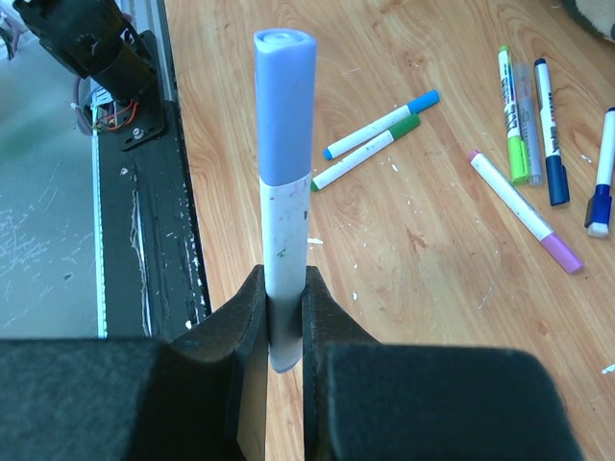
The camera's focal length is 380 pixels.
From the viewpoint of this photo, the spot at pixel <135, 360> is 3 centimeters away.
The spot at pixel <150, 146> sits 47 centimeters from the camera.
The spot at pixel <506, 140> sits 32 centimeters from the camera.
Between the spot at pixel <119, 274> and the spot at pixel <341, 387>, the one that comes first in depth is the spot at pixel <341, 387>.
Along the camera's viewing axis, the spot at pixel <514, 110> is 32 centimeters out.
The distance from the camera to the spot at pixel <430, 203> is 33 centimeters.
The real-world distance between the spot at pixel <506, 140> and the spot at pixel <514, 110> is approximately 3 centimeters.
